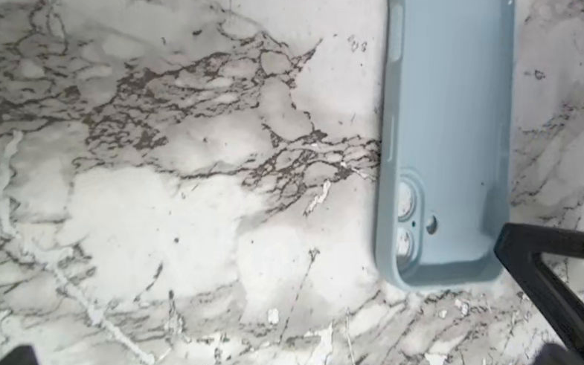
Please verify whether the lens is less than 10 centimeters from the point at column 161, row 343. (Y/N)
N
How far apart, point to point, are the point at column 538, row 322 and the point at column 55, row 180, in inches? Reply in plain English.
The point at column 538, row 322 and the point at column 55, row 180 are 10 inches apart.
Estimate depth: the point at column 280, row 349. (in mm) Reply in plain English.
Seen from the camera, the point at column 280, row 349 lies at a depth of 194 millimeters.
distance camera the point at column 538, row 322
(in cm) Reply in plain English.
The point at column 538, row 322 is at a depth of 27 centimeters.
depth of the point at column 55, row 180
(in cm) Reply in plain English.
The estimated depth of the point at column 55, row 180 from the camera is 15 centimeters.
